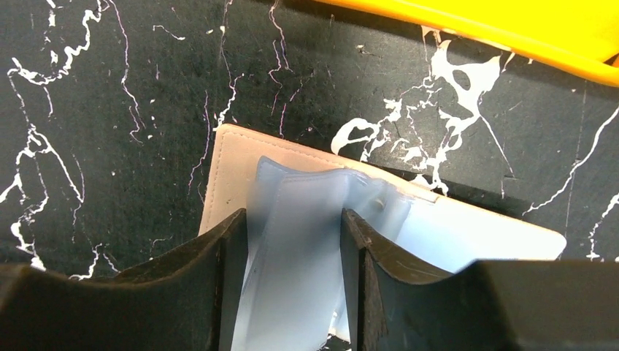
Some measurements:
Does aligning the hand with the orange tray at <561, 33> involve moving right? Yes.
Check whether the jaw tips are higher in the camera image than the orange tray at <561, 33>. No.
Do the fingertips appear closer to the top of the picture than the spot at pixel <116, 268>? Yes.
